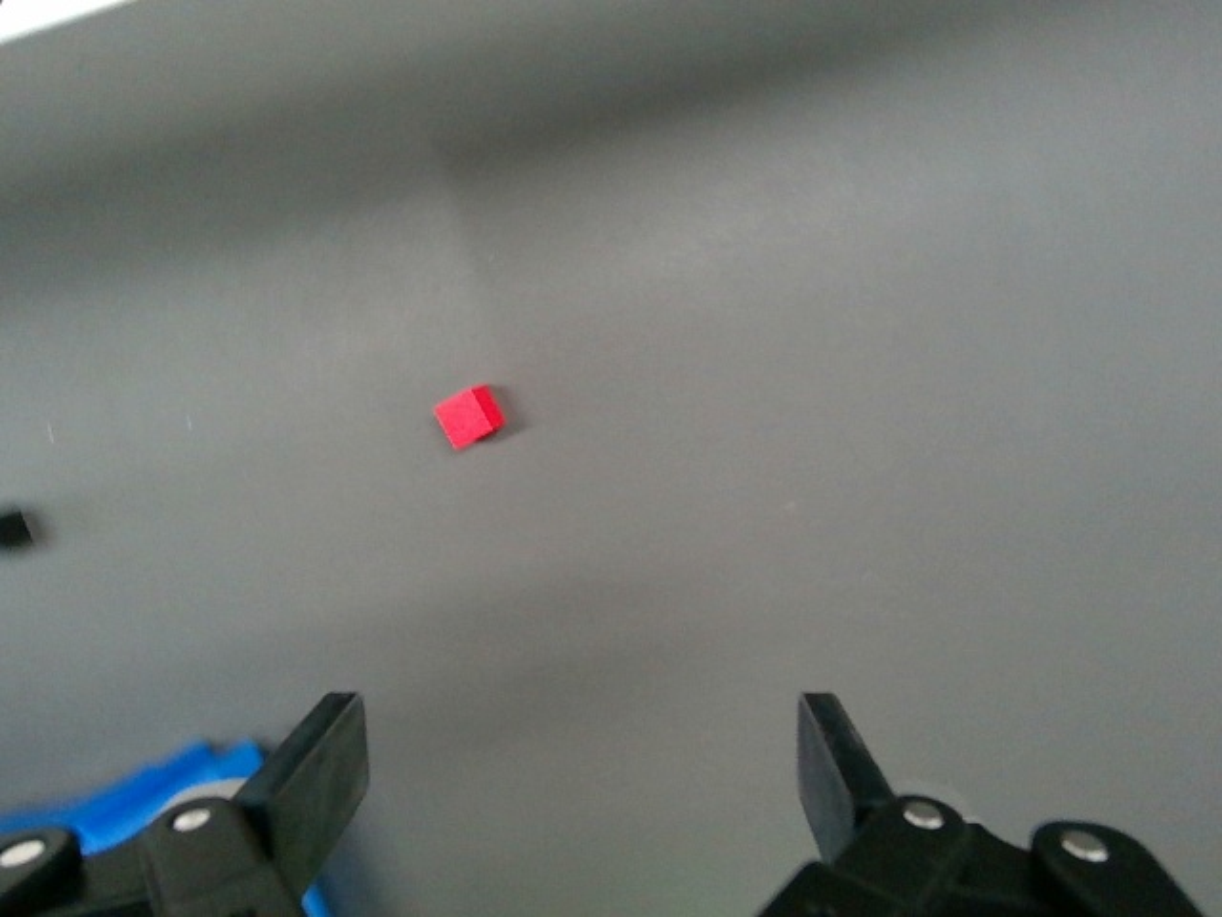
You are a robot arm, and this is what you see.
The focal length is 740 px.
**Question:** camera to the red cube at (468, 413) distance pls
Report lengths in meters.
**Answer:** around 0.575 meters

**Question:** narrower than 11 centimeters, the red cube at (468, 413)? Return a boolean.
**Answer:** true

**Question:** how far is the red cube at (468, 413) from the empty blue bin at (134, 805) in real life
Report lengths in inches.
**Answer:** around 16.6 inches

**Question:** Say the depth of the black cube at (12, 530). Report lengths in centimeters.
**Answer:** around 63.7 centimeters

